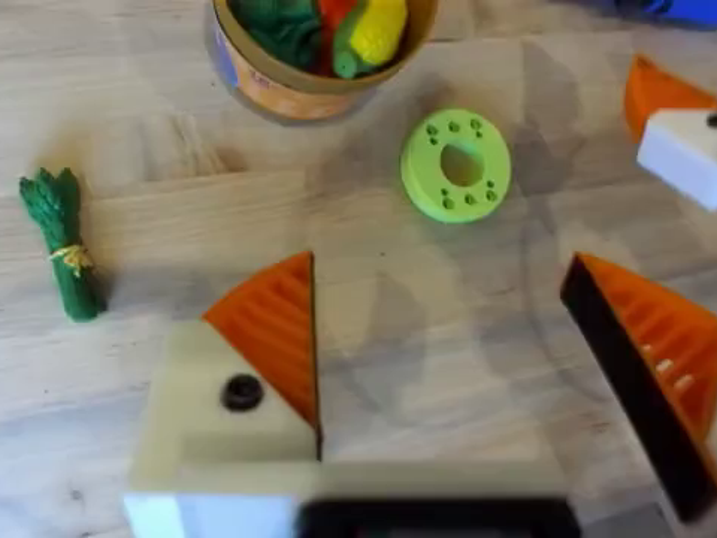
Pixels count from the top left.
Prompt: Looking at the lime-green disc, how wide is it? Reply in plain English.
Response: Close to 0.091 m.

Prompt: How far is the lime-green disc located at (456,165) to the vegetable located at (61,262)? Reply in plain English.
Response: Estimated: 0.303 m.

